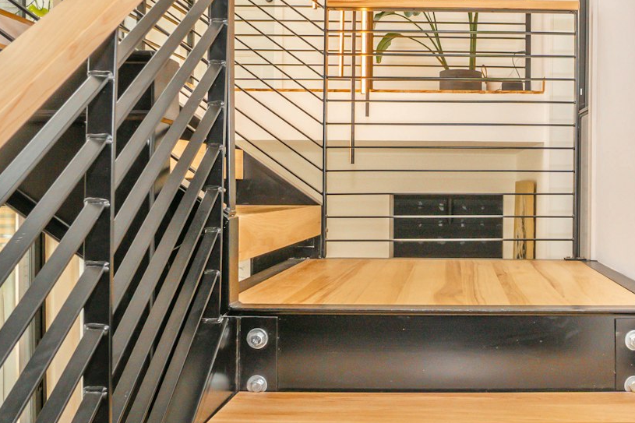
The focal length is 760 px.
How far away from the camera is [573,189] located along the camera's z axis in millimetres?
3363

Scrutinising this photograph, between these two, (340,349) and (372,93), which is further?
(372,93)

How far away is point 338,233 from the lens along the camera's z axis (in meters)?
6.78

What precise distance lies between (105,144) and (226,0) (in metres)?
0.65

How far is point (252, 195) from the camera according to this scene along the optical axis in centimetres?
296

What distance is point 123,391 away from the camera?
1.16 metres

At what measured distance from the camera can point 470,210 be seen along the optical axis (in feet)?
22.7

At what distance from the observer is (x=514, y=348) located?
4.94 ft

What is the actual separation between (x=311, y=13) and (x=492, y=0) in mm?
3385

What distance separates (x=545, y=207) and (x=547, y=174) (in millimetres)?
370

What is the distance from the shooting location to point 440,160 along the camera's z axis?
6.09 meters

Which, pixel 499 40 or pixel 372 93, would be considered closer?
pixel 372 93

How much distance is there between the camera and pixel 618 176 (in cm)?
242

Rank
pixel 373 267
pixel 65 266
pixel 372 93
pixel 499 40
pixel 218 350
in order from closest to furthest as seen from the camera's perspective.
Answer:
1. pixel 65 266
2. pixel 218 350
3. pixel 373 267
4. pixel 372 93
5. pixel 499 40

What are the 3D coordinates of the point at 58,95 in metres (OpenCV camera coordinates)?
(-0.41, -0.19, 1.36)

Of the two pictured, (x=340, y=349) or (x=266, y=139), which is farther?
(x=266, y=139)

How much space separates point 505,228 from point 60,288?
3.60 m

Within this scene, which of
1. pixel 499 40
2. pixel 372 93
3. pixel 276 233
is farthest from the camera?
pixel 499 40

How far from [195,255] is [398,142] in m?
2.79

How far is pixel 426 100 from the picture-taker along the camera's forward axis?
421 cm

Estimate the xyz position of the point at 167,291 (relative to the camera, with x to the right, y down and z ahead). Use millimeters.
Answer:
(-232, 130, 1315)

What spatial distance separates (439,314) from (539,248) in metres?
3.91

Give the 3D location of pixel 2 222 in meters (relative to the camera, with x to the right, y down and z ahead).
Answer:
(-1.78, 0.06, 4.95)
